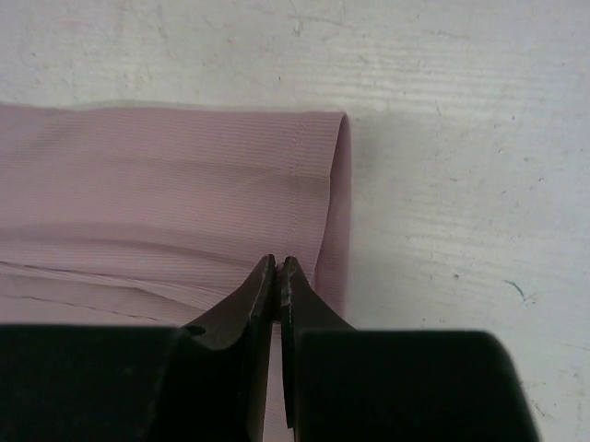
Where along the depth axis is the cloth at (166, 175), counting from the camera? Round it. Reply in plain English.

Approximately 7 inches.

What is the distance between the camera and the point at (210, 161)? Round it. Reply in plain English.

Depth: 7 inches.

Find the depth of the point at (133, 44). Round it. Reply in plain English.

Maybe 7 inches.

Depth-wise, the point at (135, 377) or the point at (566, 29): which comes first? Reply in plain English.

The point at (135, 377) is closer to the camera.

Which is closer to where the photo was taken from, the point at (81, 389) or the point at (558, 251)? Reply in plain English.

Looks like the point at (81, 389).

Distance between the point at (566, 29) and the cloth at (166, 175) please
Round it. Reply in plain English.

7 inches or so.

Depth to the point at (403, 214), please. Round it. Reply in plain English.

I'd estimate 7 inches.

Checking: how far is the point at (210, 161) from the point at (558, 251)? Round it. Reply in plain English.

Approximately 6 inches.

